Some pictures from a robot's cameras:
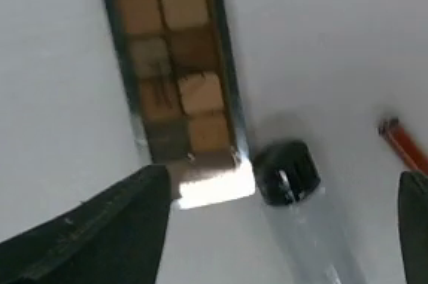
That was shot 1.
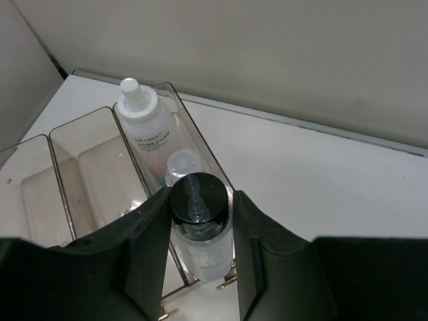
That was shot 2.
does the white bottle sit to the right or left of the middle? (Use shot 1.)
Right.

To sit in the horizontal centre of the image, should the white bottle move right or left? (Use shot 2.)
Right.

